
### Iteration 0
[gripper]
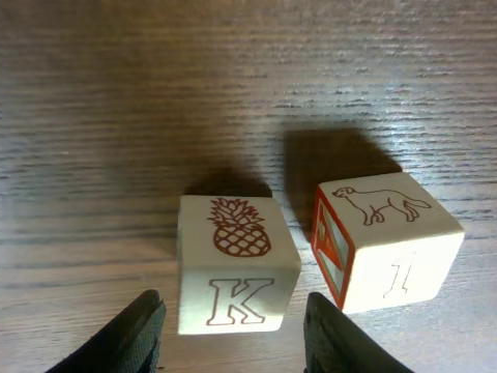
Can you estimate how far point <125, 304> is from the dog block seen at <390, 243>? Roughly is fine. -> 0.10m.
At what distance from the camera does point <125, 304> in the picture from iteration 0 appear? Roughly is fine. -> 0.13m.

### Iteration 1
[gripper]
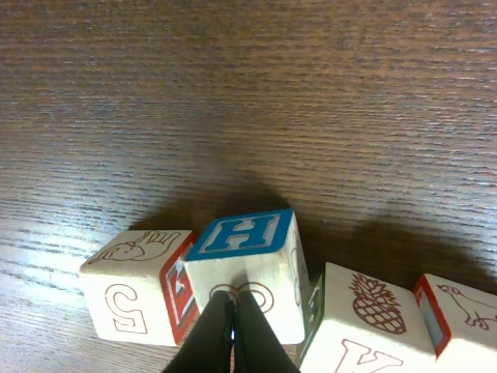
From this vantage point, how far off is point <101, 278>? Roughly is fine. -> 0.10m.
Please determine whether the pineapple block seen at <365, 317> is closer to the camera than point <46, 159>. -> Yes.
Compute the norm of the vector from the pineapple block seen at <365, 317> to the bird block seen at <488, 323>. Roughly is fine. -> 0.03m.

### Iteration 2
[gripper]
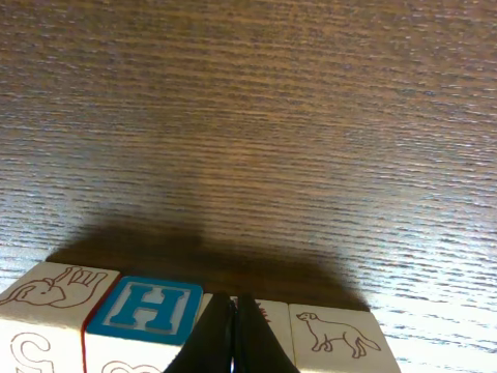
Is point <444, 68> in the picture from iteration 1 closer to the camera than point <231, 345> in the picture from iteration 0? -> Yes.
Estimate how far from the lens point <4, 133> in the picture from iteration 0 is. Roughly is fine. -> 0.08m.
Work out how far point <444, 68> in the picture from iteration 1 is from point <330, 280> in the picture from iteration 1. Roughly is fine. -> 0.07m.
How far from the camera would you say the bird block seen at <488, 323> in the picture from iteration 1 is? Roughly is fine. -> 0.09m.
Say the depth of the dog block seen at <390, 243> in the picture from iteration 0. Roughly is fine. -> 0.09m.
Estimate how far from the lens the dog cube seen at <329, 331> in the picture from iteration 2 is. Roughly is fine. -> 0.11m.
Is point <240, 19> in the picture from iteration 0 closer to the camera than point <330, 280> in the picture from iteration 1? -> Yes.
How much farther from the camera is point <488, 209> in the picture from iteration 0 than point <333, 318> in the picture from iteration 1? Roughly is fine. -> 0.04m.
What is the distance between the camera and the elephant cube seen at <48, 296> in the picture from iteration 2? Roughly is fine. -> 0.10m.
